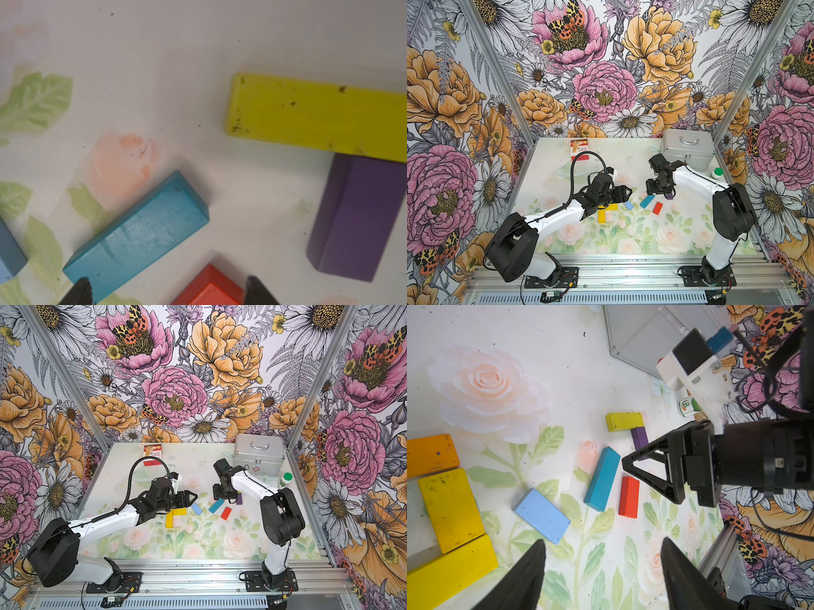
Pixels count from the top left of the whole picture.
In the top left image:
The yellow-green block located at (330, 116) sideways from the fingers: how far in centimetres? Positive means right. +7.6
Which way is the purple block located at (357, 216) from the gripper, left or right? right
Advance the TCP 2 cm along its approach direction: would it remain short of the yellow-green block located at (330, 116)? Yes.
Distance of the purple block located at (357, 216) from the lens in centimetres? 12.6
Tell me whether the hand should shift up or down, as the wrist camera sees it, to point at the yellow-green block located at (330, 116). up
